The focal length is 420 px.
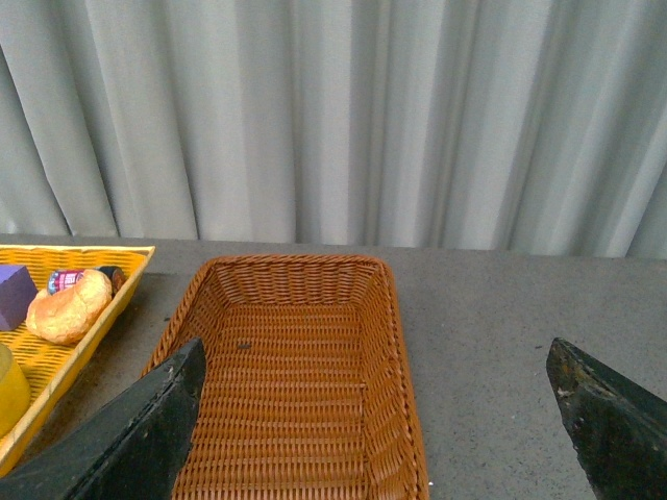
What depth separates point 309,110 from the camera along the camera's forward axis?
0.624 metres

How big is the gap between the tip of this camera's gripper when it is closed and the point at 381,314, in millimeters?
373

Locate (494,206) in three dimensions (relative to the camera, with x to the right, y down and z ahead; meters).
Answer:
(0.262, -0.079, 0.675)

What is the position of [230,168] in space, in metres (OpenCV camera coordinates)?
(-0.164, -0.138, 0.659)

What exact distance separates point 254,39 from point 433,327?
17.64 inches

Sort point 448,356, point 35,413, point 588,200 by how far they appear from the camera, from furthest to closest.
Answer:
1. point 588,200
2. point 448,356
3. point 35,413

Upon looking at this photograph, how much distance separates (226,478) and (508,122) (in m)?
0.576

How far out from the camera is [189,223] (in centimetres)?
71.9

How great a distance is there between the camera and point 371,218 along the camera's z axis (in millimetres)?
735

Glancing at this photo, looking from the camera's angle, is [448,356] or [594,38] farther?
[594,38]

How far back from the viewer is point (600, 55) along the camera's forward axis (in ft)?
1.820

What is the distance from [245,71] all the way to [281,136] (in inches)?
4.17

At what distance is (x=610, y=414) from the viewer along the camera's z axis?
80 millimetres

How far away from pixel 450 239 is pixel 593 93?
0.988 ft

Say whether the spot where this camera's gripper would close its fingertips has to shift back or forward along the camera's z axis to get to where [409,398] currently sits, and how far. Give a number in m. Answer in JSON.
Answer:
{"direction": "forward", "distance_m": 0.251}

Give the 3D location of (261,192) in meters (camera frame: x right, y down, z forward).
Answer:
(-0.118, -0.102, 0.673)

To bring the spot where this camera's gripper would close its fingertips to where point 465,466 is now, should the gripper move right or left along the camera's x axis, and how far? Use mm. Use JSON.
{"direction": "right", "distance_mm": 109}

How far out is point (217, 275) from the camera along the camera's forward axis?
536 mm

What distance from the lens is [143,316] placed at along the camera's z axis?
0.550 metres

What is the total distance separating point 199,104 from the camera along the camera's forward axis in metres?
0.622

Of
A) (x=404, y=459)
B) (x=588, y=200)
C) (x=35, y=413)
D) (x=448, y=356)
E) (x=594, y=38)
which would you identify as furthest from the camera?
(x=588, y=200)

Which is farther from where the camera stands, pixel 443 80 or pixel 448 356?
pixel 443 80

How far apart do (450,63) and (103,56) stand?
1.560 feet

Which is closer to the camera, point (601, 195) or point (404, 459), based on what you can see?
point (404, 459)

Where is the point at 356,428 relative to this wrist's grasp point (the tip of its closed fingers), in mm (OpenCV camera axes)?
(14, 140, 286)

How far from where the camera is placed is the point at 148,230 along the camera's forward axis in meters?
0.725

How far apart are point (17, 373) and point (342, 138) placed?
489 millimetres
